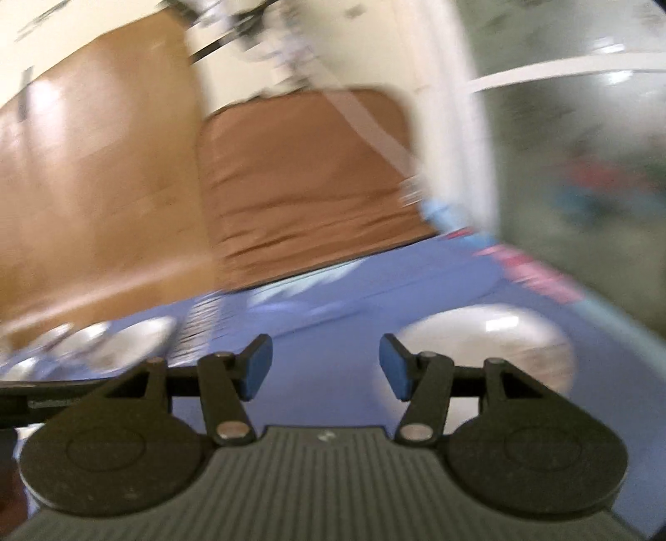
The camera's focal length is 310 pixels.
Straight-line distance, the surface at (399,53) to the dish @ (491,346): 54.0 cm.
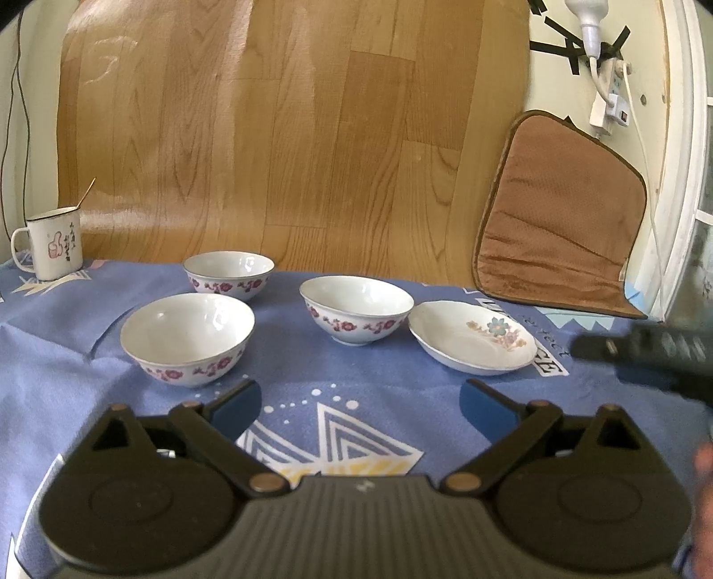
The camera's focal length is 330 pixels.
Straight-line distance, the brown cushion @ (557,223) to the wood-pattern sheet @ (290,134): 42.5 cm.
